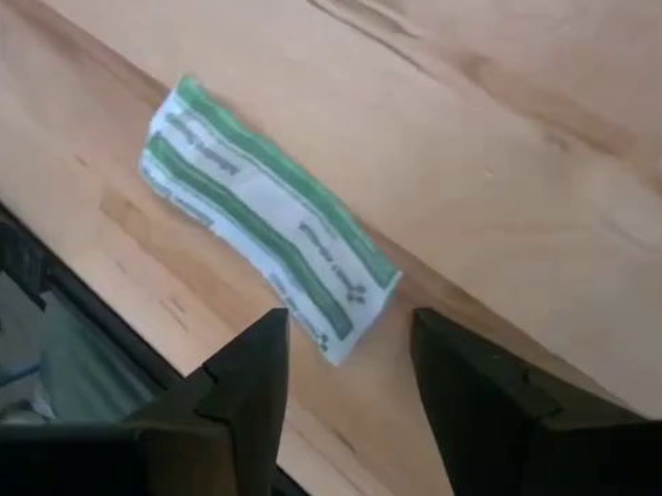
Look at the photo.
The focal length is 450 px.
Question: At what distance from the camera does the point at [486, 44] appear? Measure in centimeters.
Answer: Estimated at 8.5 cm.

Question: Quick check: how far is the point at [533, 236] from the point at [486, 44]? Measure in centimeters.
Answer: That's roughly 3.8 cm.

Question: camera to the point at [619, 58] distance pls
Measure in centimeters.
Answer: I'd estimate 7.6 cm.

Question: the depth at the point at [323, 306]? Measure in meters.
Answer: About 0.121 m.

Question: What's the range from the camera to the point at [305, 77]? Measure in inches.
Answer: I'd say 4.1 in.

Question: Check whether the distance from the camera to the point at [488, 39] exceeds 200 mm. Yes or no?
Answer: No

